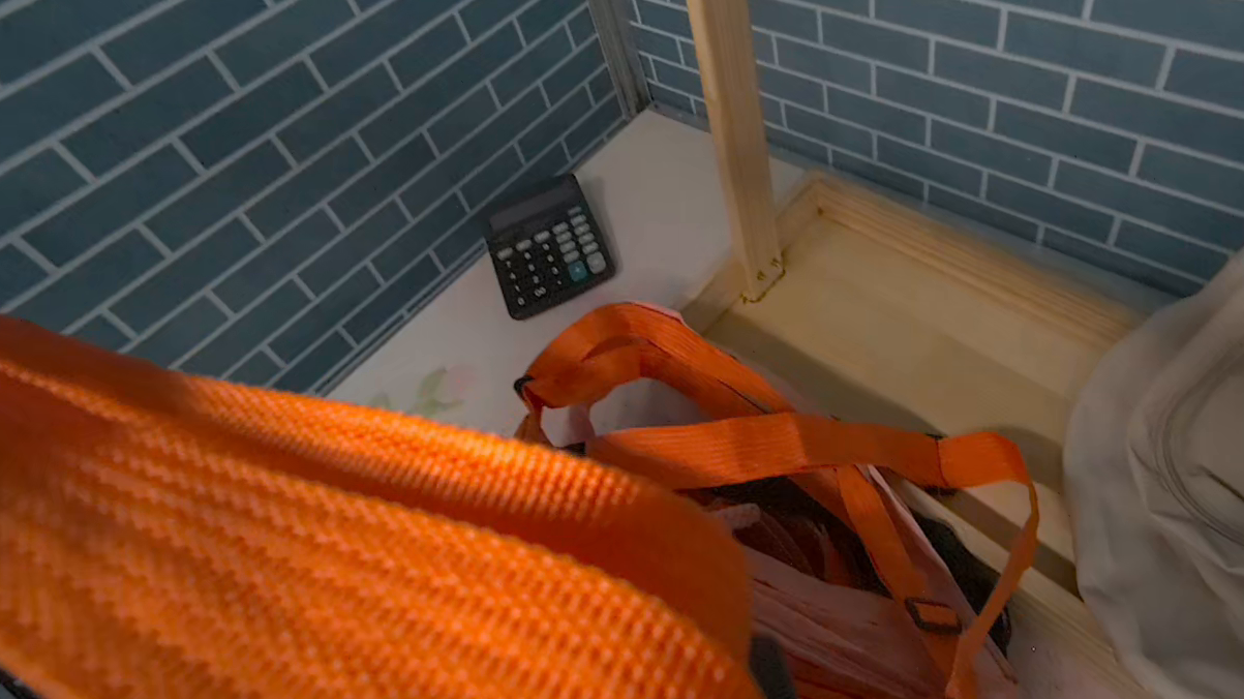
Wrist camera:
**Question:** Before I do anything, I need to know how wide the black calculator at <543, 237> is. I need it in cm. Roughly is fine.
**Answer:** 12

